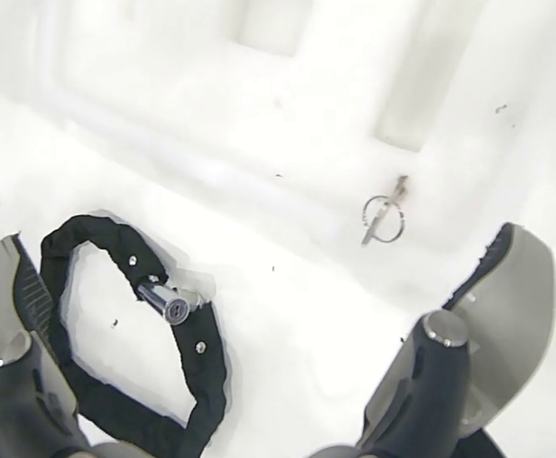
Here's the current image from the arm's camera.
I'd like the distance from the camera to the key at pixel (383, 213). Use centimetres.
19.5 cm.

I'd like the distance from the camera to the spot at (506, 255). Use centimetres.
9.4 cm.

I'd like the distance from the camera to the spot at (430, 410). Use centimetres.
7.5 cm.

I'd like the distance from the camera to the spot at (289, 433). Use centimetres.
29.3 cm.

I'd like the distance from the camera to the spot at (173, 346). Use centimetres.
32.1 cm.

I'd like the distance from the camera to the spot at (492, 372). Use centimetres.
8.3 cm.

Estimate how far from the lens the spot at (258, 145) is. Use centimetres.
21.4 cm.

